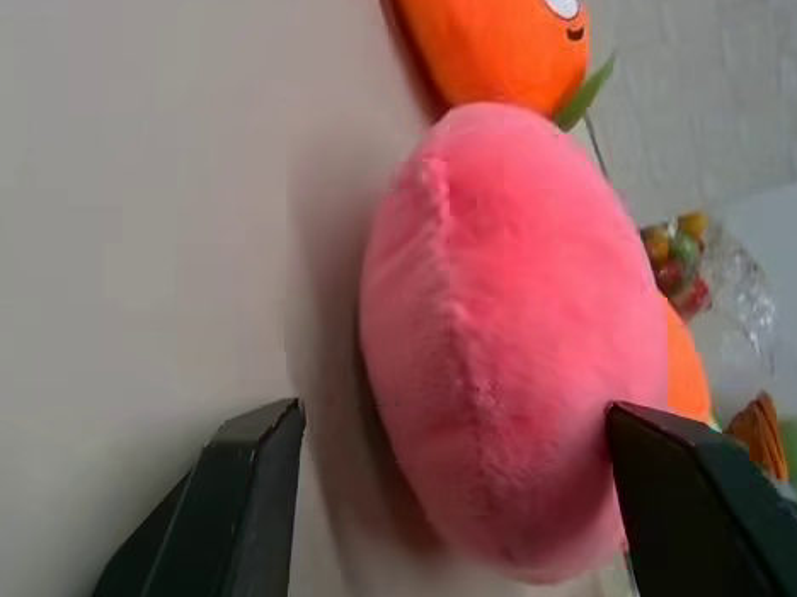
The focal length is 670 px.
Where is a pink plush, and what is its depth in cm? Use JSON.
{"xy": [515, 315], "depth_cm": 10.1}
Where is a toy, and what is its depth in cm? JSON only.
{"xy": [499, 34], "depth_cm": 19.3}
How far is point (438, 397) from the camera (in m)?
0.102
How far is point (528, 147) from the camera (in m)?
0.114
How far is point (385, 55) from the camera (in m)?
0.196
